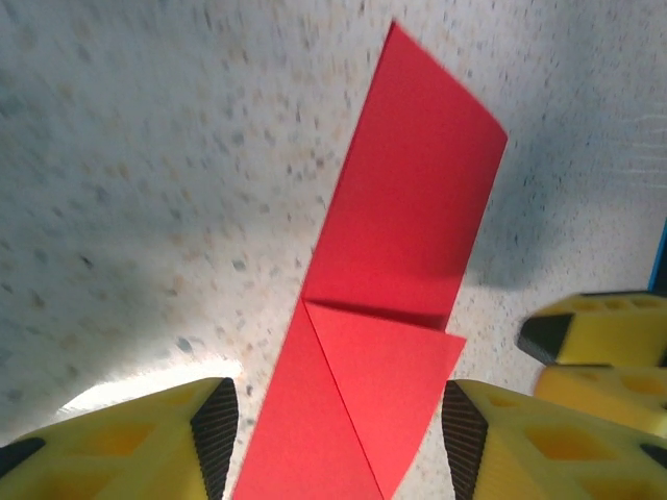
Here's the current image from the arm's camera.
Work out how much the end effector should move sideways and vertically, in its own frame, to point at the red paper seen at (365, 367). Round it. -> right 1 centimetre, down 4 centimetres
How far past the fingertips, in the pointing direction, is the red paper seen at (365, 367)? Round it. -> 6 centimetres
